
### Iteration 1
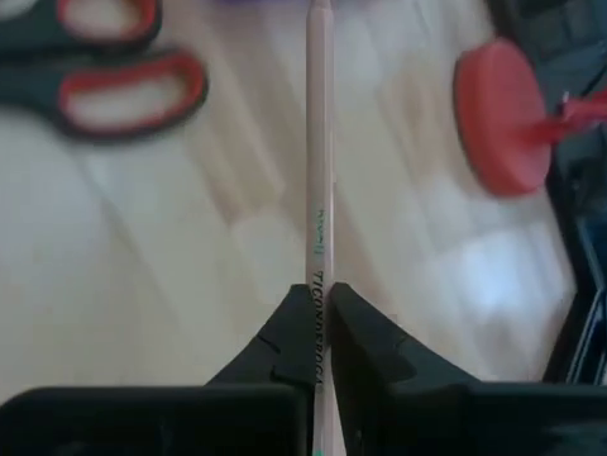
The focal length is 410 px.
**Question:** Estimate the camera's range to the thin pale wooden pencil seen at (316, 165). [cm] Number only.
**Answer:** 9.5

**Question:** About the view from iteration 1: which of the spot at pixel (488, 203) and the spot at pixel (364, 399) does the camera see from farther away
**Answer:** spot at pixel (488, 203)


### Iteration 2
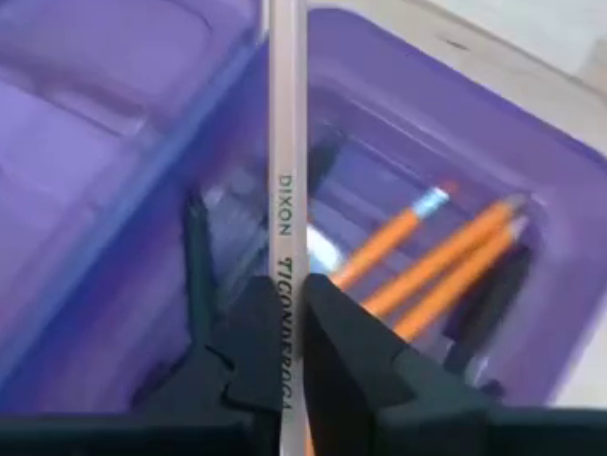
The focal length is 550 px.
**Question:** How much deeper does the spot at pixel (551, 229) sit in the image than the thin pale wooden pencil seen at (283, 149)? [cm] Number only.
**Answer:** 11.2

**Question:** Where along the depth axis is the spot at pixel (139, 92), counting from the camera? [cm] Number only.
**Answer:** 21.3

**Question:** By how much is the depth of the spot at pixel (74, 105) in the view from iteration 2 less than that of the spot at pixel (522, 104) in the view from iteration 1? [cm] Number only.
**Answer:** 18.0

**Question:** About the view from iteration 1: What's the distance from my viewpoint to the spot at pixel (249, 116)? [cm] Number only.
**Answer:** 21.4

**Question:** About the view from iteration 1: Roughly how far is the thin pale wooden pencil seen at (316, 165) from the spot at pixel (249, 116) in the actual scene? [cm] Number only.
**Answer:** 13.0

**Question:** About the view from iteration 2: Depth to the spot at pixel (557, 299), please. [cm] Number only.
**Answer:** 19.5

